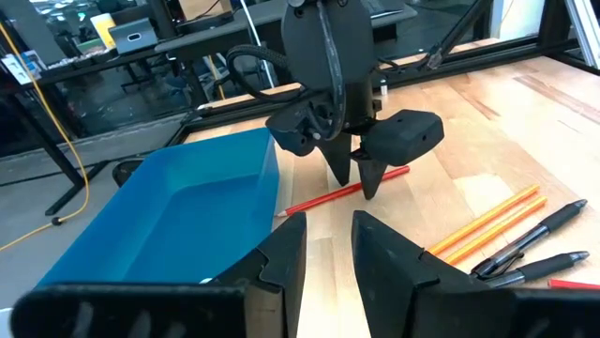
> Seen from the camera, in which direction would pushing the red pencil at (322,200) sideways never bring it nearer to the orange pencil at (536,205): right or left?
left
> Does the left side of the frame lie nearer to the blue bin at (184,220) than the right side does?
yes
> If I put my fingers on the left side of the pen at (555,221), from the camera's view, are they between the pen at (555,221) and the red pencil at (322,200)?
yes
> From the camera's view, if a tape measure were pulled out from the pen at (555,221) to reach the gripper, which way would it extend, right or left?
left
